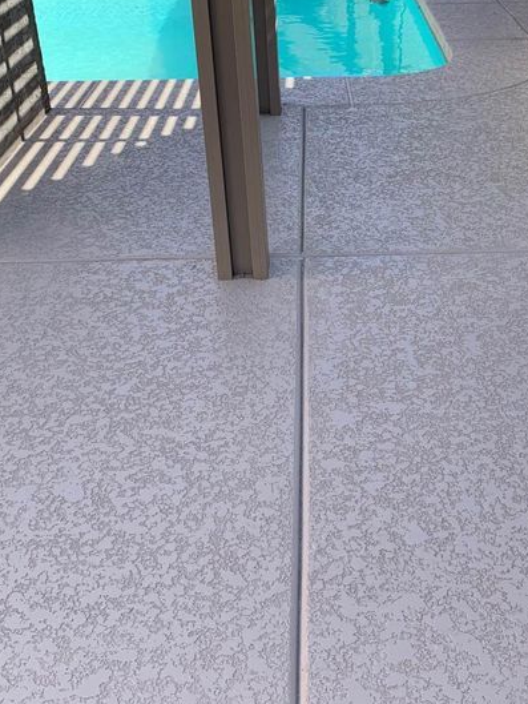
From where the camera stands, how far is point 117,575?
256cm

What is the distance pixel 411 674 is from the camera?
7.28 ft

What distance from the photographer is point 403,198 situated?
4.73 meters

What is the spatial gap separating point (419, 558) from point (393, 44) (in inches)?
312

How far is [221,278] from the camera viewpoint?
158 inches

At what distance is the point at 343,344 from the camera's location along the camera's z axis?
3.54 metres

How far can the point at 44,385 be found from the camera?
338 cm

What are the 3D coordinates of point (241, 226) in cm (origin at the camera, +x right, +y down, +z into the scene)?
(-9, -50, 396)

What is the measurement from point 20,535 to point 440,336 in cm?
163

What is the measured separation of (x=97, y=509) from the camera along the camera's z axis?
2.80 metres

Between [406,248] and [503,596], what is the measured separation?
211 cm

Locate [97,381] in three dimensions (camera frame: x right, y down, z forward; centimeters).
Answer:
(-56, 10, 339)

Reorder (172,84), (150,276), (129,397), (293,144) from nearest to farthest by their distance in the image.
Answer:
(129,397), (150,276), (293,144), (172,84)

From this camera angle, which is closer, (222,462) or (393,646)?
(393,646)

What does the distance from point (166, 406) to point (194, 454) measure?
0.30 meters

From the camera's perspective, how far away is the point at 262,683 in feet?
7.31

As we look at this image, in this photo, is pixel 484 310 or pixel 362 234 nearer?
pixel 484 310

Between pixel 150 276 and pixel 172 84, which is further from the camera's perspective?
pixel 172 84

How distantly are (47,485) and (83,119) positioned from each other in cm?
377

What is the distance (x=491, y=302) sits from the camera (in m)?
3.74

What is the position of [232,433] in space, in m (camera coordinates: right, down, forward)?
(-0.10, 0.25, 3.09)

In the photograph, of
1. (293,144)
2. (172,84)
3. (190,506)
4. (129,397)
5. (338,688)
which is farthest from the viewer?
(172,84)

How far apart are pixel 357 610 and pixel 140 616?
530 millimetres
